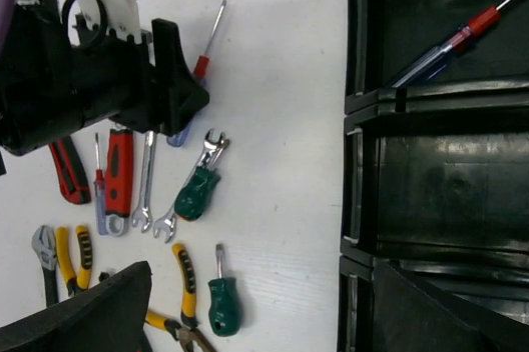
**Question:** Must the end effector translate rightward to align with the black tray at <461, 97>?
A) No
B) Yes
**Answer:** B) Yes

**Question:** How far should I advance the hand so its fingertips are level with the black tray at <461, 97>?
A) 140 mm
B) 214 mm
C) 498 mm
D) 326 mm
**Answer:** A) 140 mm

